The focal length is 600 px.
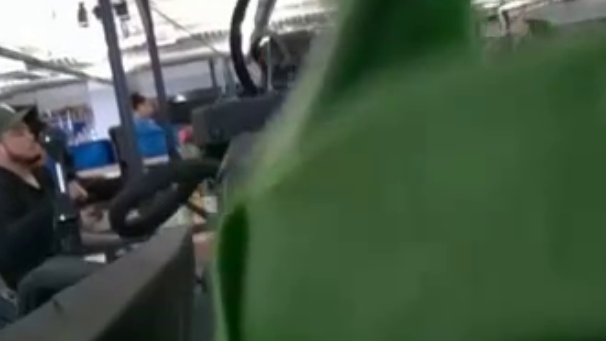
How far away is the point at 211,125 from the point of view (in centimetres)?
29.1

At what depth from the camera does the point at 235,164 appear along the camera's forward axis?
28.3cm

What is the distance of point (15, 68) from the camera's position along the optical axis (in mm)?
4371

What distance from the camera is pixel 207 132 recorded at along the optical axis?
0.960 feet

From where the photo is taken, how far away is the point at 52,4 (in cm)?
458.0

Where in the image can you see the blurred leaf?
[520, 107]

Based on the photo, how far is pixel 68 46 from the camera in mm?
4622
